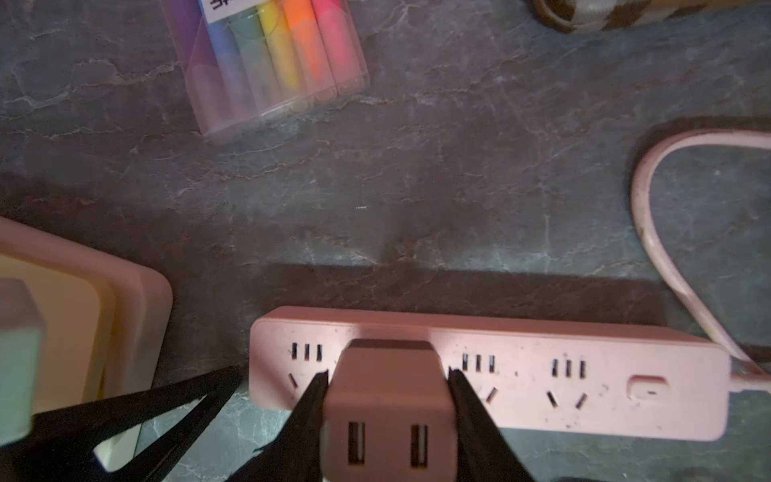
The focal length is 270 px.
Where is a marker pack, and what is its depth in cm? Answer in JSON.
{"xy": [271, 54], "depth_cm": 14.7}
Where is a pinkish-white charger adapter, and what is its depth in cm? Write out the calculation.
Position in the image: (386, 400)
Edges: (323, 411), (455, 411)
Size in the image = 455 − 323 = 132 px
True size ≈ 3.8 cm
Distance from the camera = focal length × true size / size in the image = 270 × 3.8 / 132 = 7.8 cm
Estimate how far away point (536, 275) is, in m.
0.156
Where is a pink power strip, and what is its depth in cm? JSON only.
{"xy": [584, 376], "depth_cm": 12.8}
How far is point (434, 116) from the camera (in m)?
0.156
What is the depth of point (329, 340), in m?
0.134
